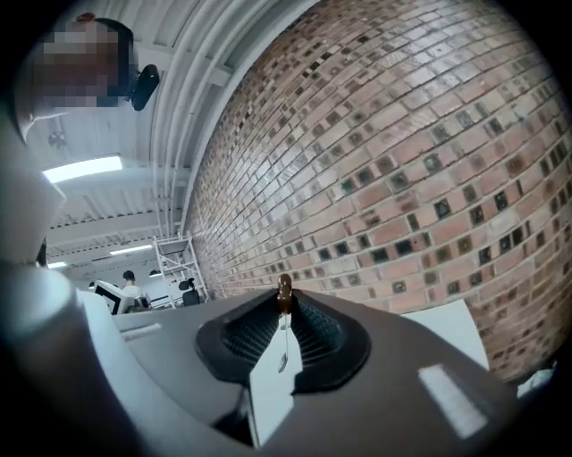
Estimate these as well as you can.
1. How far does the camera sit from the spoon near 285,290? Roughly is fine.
10cm or so.
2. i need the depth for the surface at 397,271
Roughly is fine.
Around 33cm.
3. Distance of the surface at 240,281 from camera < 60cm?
no
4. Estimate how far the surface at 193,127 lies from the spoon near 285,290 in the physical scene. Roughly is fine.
It comes to 205cm.
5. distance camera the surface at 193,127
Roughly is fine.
Roughly 124cm from the viewpoint.
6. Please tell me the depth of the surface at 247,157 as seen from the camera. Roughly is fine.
73cm, roughly.
